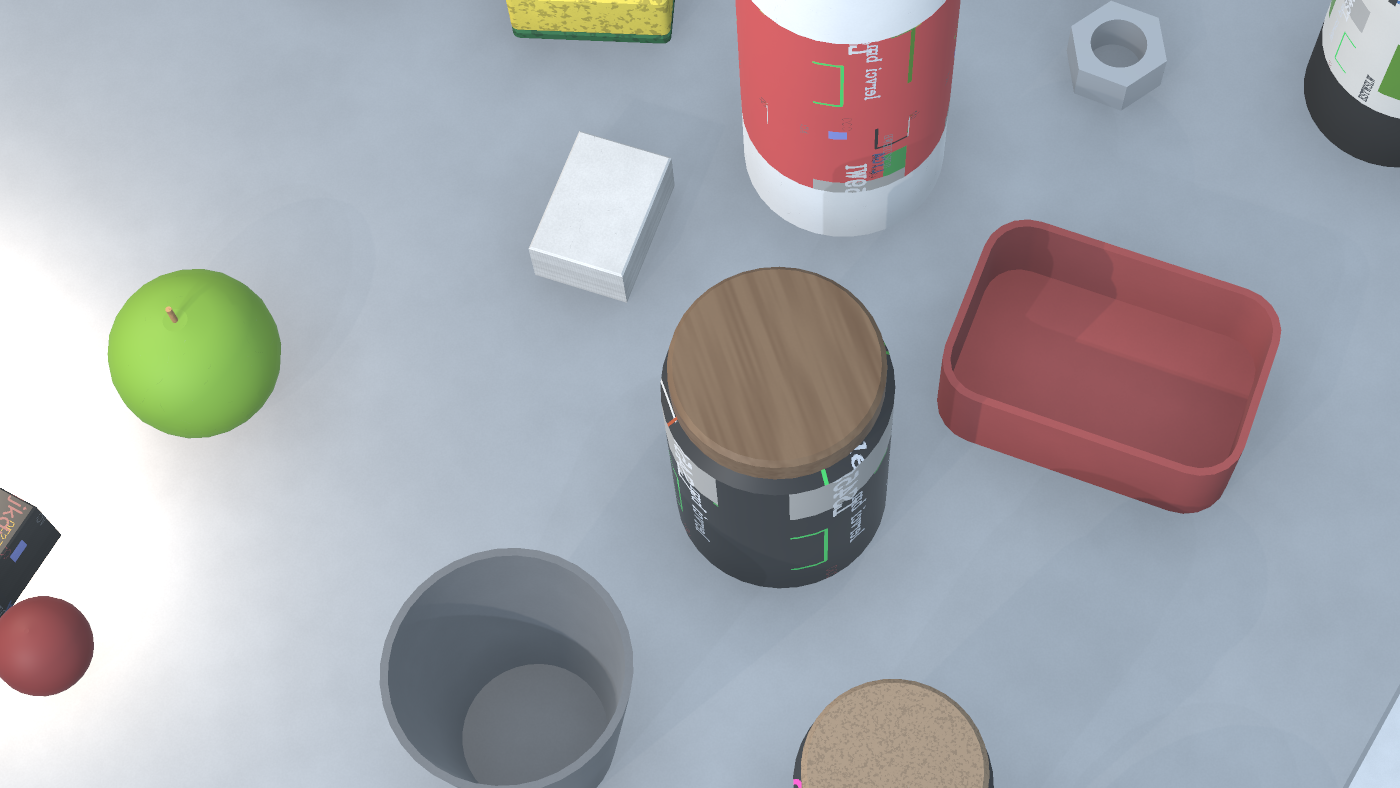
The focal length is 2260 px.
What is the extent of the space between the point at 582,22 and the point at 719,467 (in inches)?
11.03

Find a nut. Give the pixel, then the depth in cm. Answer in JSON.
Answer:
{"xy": [1125, 34], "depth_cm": 100.3}

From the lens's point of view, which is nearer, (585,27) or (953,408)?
(953,408)

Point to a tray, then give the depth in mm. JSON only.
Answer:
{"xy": [1107, 365], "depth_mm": 948}

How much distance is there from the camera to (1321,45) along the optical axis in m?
0.964

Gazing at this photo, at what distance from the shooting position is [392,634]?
818 millimetres

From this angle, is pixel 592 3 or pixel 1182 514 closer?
pixel 1182 514

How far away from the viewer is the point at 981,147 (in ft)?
3.265

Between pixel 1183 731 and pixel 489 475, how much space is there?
0.300m

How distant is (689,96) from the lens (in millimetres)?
1012

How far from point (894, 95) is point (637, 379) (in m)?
0.170

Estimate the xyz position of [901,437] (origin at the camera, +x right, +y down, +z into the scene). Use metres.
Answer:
(0.084, 0.018, 0.942)

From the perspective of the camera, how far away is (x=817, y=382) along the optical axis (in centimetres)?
81.0

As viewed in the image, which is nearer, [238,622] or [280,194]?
[238,622]

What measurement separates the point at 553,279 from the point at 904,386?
0.520 ft

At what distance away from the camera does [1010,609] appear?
911mm

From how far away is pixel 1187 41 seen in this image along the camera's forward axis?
1.012 metres

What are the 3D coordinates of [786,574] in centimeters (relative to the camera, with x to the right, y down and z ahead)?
(3.4, 7.2, 89.7)

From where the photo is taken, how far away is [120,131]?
3.342ft
